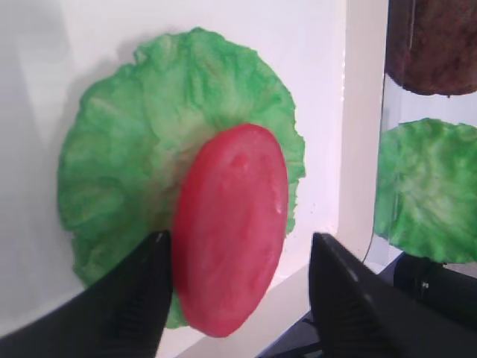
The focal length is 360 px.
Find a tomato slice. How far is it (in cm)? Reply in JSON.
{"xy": [232, 224], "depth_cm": 12.8}
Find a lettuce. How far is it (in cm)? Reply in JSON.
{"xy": [150, 142], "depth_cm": 12.9}
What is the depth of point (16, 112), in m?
0.11
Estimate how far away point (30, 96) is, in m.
0.12
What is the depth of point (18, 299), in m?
0.12
